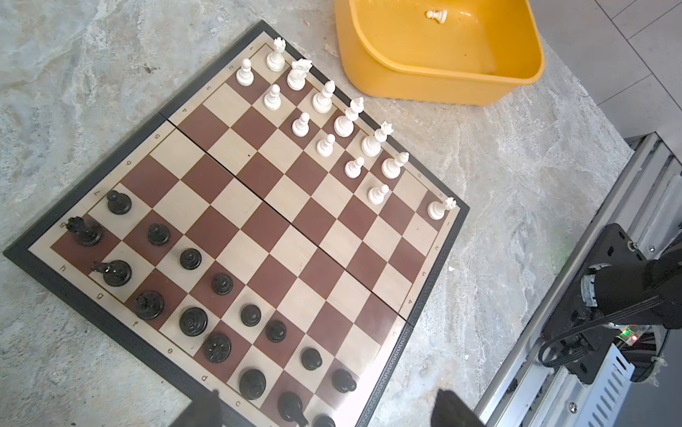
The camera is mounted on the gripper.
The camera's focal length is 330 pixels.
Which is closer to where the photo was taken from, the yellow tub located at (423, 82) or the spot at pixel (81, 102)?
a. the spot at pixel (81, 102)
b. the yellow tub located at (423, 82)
a. the spot at pixel (81, 102)
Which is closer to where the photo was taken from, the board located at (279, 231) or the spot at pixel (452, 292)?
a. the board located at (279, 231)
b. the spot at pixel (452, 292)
a. the board located at (279, 231)
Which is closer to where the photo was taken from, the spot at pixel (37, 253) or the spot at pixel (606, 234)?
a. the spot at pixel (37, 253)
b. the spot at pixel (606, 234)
a. the spot at pixel (37, 253)
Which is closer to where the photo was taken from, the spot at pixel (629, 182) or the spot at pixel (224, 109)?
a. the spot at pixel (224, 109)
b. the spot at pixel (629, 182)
a. the spot at pixel (224, 109)
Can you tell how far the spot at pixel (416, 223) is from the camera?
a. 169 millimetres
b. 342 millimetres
b. 342 millimetres
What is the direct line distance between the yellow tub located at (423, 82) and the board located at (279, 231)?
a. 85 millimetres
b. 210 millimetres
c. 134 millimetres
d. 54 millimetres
b. 210 millimetres
